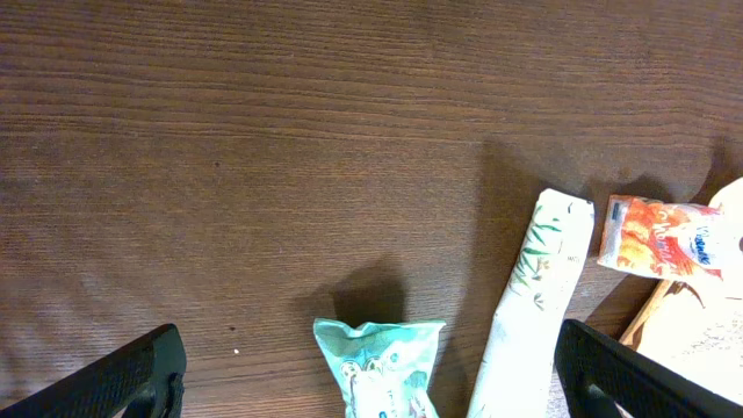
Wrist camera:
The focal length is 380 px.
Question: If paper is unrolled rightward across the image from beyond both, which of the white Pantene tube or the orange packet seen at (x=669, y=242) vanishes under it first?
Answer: the white Pantene tube

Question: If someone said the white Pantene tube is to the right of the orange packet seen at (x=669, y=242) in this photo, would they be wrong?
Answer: yes

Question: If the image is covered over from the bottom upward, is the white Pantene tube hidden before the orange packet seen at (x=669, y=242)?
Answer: yes

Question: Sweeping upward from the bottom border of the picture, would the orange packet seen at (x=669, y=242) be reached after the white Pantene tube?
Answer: yes

